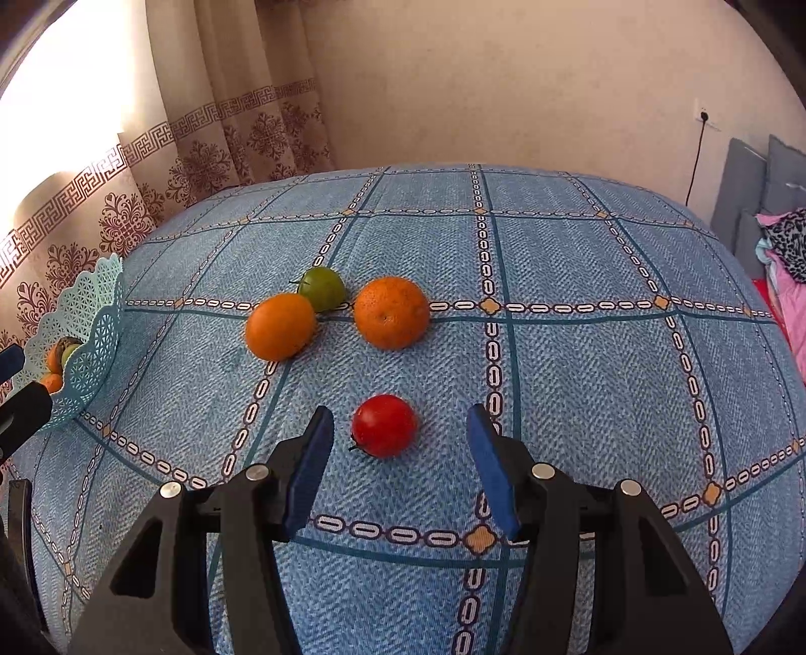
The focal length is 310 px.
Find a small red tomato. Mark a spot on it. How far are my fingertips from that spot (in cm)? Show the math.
Where the fingertips would meet: at (402, 418), depth: about 12.9 cm
Small red tomato: at (384, 421), depth: about 12.2 cm
Ahead = object depth - fingertip depth = 12.2 - 12.9 = -0.7 cm
Right of the fingertips: about -0.7 cm
Down from the fingertips: about 0.0 cm
Distance = sqrt(ahead^2 + right^2 + down^2) = sqrt((-0.7)^2 + (-0.7)^2 + 0.0^2) = 1.0 cm
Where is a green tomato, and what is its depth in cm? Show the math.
Location: (320, 285)
Edges: (307, 271), (338, 305)
Apparent size = sqrt((338 - 307)^2 + (305 - 271)^2) = 46 px
True size: about 2.9 cm
Distance = focal length * true size / apparent size = 310 * 2.9 / 46 = 19.5 cm
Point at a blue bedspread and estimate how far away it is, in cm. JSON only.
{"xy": [611, 335], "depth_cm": 15.4}
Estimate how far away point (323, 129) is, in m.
0.93
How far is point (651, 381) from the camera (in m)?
0.13
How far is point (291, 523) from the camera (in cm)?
6.3
